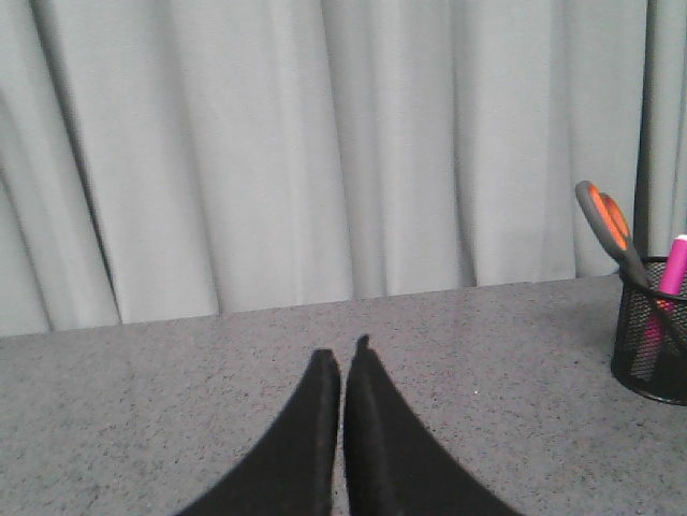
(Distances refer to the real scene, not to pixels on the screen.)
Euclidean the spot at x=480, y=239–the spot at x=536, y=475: 32cm
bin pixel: x=652, y=343
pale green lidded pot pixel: not visible
